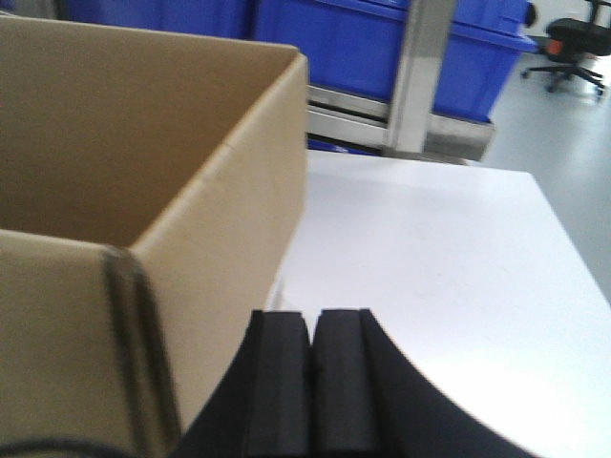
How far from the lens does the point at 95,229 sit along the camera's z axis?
479mm

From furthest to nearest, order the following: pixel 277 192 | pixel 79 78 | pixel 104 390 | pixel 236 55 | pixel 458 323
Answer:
1. pixel 458 323
2. pixel 79 78
3. pixel 236 55
4. pixel 277 192
5. pixel 104 390

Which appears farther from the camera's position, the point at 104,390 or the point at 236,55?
the point at 236,55

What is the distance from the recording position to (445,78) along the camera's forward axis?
84.0 centimetres

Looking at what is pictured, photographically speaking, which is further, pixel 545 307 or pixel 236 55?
pixel 545 307

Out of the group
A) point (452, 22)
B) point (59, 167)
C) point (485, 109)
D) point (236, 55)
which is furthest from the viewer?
point (485, 109)

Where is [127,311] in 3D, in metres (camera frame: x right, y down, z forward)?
(-0.058, 0.032, 0.155)

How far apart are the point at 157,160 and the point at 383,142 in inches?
20.14

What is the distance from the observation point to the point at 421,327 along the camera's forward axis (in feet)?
1.588

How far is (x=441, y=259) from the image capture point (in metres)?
0.585

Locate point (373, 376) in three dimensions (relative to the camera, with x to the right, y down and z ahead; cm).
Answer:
(1.2, 2.8, 8.2)

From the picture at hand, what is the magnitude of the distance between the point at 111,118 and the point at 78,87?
1.39 inches

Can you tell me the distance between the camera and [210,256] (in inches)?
8.05

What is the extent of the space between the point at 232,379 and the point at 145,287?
0.080 m

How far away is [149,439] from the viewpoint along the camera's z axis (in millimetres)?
182

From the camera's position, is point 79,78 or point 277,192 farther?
point 79,78

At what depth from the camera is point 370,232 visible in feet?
2.050

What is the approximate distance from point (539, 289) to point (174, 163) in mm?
428

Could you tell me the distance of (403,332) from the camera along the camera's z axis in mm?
477

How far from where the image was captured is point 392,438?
0.066m

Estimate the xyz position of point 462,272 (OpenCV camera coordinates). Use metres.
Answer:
(0.188, 0.070, 0.565)

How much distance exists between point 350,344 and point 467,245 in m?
0.556

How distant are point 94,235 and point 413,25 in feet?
1.856
